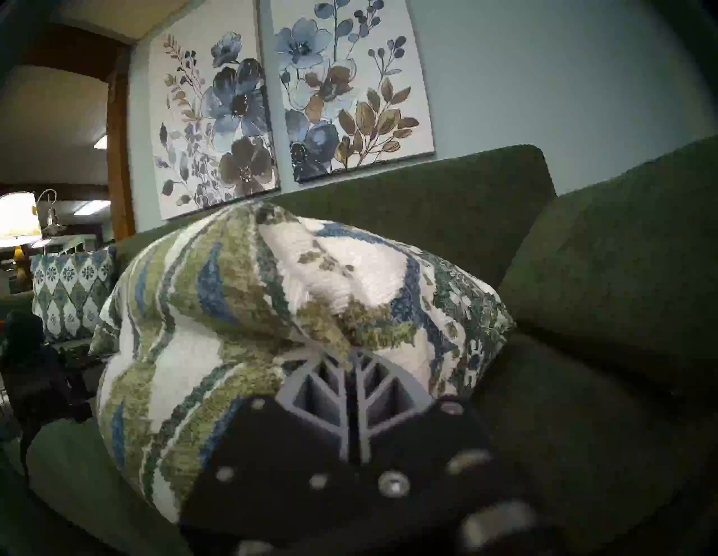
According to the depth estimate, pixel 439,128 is 103 centimetres from the camera.
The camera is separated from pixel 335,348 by 11 centimetres.
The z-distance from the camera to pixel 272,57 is 116 centimetres.
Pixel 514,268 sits 48 centimetres from the camera.
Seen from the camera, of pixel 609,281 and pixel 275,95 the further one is pixel 275,95.
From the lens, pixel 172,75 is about 130 centimetres away.
